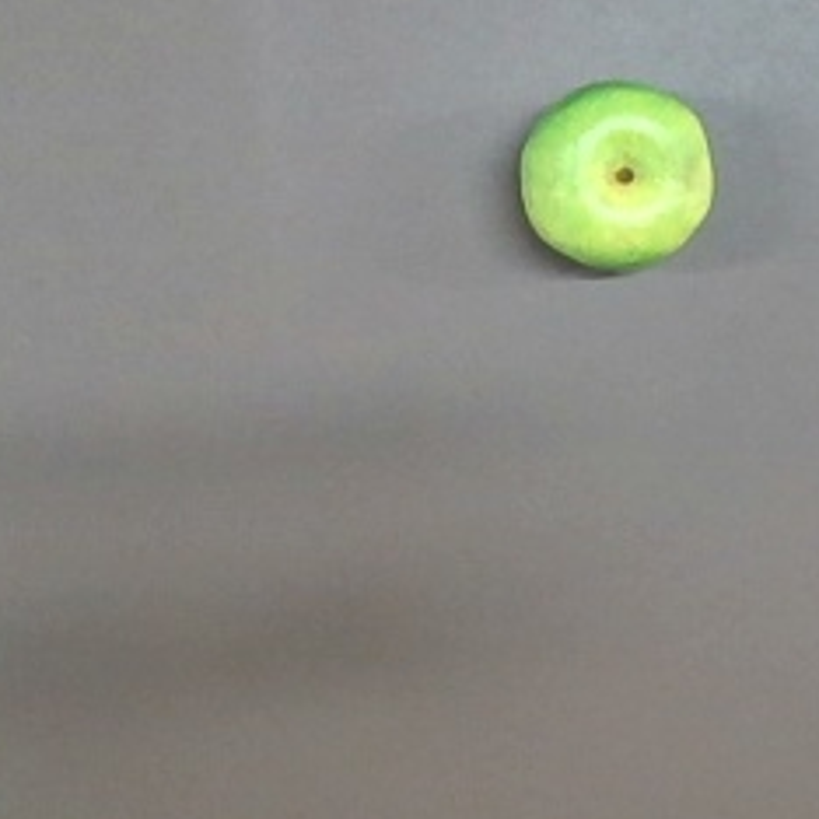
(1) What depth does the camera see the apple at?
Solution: 21.7 in.
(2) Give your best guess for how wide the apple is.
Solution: 3.1 in.
